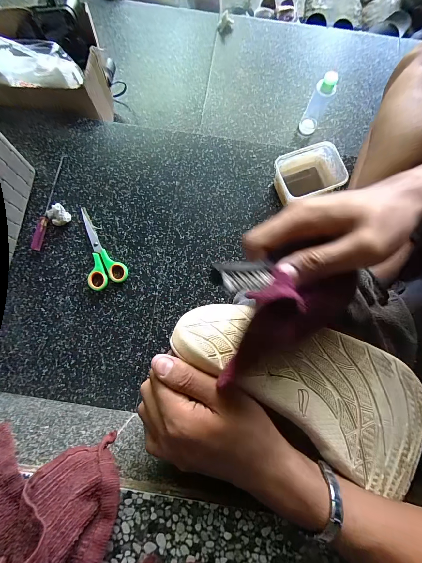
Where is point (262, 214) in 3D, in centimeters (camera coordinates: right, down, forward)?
(9.1, -11.9, 46.8)

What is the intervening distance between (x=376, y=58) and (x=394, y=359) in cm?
87.3

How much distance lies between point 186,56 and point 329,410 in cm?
88.4

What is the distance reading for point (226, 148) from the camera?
49.1 centimetres

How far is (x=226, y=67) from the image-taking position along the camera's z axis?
70.2 centimetres

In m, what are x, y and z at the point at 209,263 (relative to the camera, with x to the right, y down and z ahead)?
(-0.002, -0.031, 0.454)

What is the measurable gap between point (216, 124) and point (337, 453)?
726 millimetres

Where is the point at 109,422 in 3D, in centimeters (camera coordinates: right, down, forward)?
(-14.0, 19.4, 36.0)

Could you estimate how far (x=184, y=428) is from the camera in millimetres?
187

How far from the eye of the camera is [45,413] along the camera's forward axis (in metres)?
0.360

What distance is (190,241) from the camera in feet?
1.503

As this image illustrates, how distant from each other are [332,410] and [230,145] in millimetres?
458

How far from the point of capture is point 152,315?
0.436m

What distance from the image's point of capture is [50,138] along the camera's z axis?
1.614ft

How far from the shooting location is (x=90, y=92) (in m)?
0.495

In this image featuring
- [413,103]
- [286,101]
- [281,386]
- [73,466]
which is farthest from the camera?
[286,101]

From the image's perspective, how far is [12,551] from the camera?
0.672ft

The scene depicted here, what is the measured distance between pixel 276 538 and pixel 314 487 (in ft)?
0.286

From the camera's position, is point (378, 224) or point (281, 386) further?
point (281, 386)

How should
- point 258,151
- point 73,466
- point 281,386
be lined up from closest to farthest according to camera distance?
point 281,386 → point 73,466 → point 258,151

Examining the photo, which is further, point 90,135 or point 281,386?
point 90,135

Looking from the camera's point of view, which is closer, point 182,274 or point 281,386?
point 281,386
